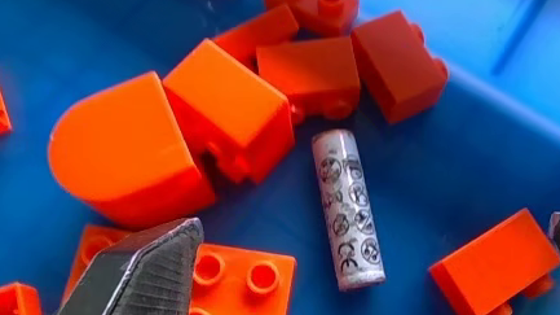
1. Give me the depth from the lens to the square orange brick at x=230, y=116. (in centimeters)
Around 14.2cm
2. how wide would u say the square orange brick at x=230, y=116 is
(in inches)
Around 1.6in
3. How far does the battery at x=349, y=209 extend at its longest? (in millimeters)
Around 49mm
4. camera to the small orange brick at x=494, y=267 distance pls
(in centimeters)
Around 14.5cm
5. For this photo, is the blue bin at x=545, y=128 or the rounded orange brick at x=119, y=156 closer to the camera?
The rounded orange brick
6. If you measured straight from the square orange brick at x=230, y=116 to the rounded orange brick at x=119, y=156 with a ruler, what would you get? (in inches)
Around 1.2in
